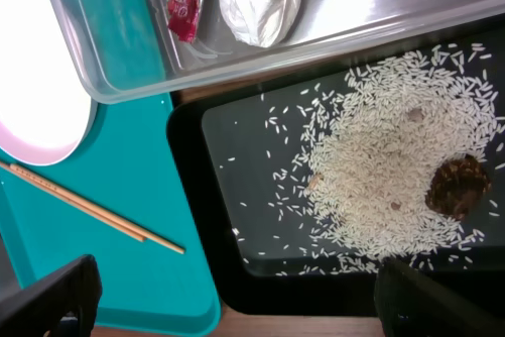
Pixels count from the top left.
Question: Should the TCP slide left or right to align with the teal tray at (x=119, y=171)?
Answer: Left.

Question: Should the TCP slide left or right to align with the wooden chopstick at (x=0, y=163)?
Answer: Left.

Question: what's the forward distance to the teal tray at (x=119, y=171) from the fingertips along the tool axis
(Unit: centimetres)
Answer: 22.9 cm.

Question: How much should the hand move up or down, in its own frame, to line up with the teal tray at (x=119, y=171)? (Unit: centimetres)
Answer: Down 8.6 cm.

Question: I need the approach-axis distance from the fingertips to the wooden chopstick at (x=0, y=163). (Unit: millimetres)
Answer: 284 mm.

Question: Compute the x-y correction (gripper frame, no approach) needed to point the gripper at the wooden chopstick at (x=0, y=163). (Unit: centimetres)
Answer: Left 29.2 cm, then down 10.6 cm.

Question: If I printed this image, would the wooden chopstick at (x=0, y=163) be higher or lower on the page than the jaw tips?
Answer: Higher.

